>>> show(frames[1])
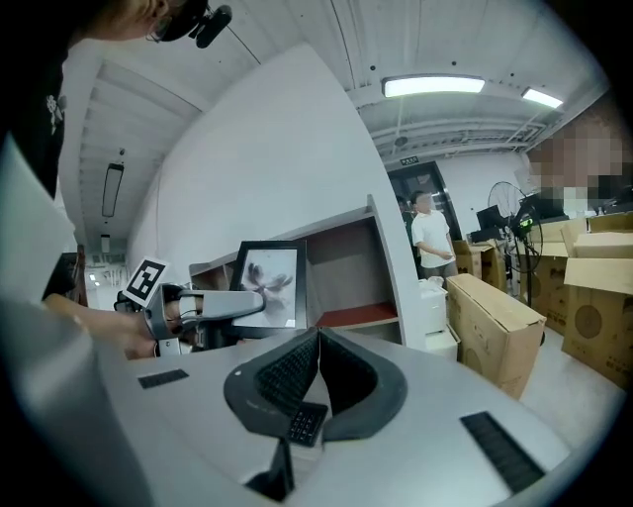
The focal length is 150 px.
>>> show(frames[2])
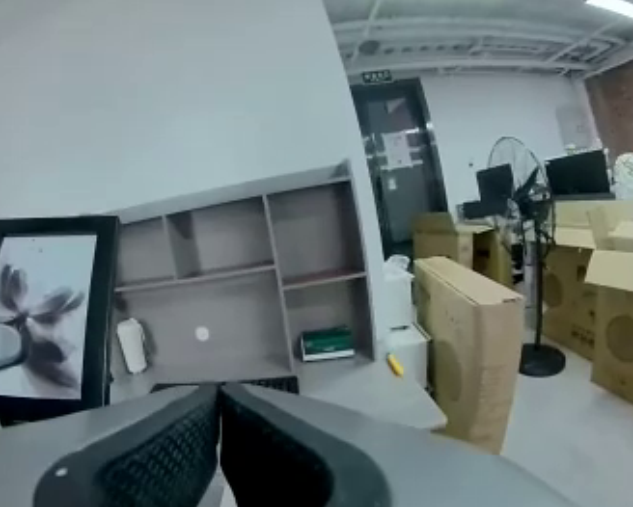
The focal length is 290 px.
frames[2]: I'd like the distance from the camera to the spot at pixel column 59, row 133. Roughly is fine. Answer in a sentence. Looking through the camera, the spot at pixel column 59, row 133 is about 781 millimetres away.
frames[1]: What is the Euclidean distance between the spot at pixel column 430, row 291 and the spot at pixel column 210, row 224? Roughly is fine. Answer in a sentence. A string stretched from the spot at pixel column 430, row 291 to the spot at pixel column 210, row 224 would measure 1421 millimetres.
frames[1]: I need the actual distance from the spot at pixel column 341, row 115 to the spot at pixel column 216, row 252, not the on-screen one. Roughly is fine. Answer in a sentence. A straight line from the spot at pixel column 341, row 115 to the spot at pixel column 216, row 252 would be 909 millimetres long.
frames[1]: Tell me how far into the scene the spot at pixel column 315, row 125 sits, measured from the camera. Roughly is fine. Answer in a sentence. The spot at pixel column 315, row 125 is at a depth of 535 millimetres.
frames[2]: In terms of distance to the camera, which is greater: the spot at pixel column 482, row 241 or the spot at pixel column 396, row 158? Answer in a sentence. Between the spot at pixel column 482, row 241 and the spot at pixel column 396, row 158, the more distant from the lens is the spot at pixel column 396, row 158.
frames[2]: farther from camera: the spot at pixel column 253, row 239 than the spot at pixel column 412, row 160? Nope
